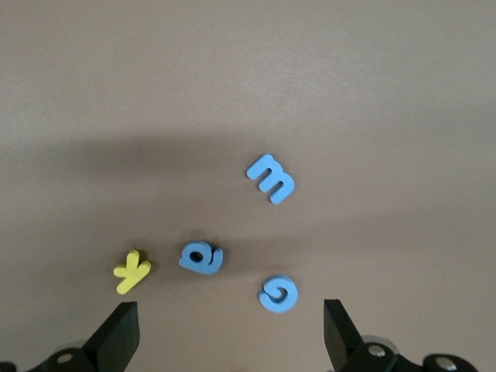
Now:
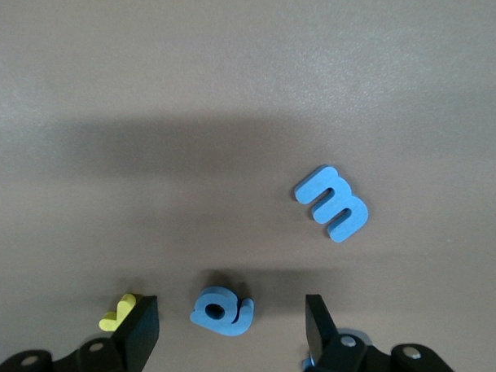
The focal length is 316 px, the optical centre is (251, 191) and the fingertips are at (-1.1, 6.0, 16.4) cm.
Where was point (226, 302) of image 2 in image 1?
[204, 250]
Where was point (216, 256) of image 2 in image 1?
[195, 219]
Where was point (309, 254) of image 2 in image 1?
[258, 214]
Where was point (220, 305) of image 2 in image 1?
[199, 252]
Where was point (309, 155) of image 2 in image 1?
[255, 147]
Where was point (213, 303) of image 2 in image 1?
[195, 251]
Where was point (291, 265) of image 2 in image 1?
[246, 222]
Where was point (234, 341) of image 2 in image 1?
[211, 278]
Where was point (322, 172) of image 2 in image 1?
[263, 158]
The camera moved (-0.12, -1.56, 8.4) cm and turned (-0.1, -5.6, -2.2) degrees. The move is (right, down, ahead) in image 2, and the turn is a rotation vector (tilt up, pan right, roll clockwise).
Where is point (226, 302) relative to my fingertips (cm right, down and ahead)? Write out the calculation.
Same point in image 1: (204, 250)
Lens distortion: small
Corrected for the turn = (204, 250) rotated by (0.1, 5.6, 2.2) degrees = (233, 248)
Disparity in y = 248 - 302 = -54 px
Pixels from centre = 248 - 191 = 57 px
Depth = (focal length · move down - pixels from centre · move ahead) / disparity = (316 · (-1.56) - 57 · 8.4) / (-54) = (-492.96 - 478.8) / (-54) = -971.76 / (-54) = 18.0 cm
Right of the camera = (x - centre x) · depth / focal length = (226 - 251) · 18.0 / 316 = -1.4 cm
Down from the camera = (y - centre y) · depth / focal length = (302 - 191) · 18.0 / 316 = 6.3 cm
From the fingertips = (right, down, depth) - fingertips = (-1.4, 6.3, 18.0) - (-1.1, 6.0, 16.4) = (-0.3, 0.3, 1.6) cm
Between the fingers? no
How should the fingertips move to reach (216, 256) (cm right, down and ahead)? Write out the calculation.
Same point in image 1: (195, 219)
Lens distortion: small
Corrected for the turn = (195, 219) rotated by (0.1, 5.6, 2.2) degrees = (225, 217)
Disparity in y = 217 - 256 = -39 px
Pixels from centre = 217 - 191 = 26 px
Depth = (focal length · move down - pixels from centre · move ahead) / disparity = (316 · (-1.56) - 26 · 8.4) / (-39) = (-492.96 - 218.4) / (-39) = -711.36 / (-39) = 18.2 cm
Right of the camera = (x - centre x) · depth / focal length = (216 - 251) · 18.2 / 316 = -2.0 cm
Down from the camera = (y - centre y) · depth / focal length = (256 - 191) · 18.2 / 316 = 3.7 cm
From the fingertips = (right, down, depth) - fingertips = (-2.0, 3.7, 18.2) - (-1.1, 6.0, 16.4) = (-0.9, -2.3, 1.8) cm
Between the fingers? no
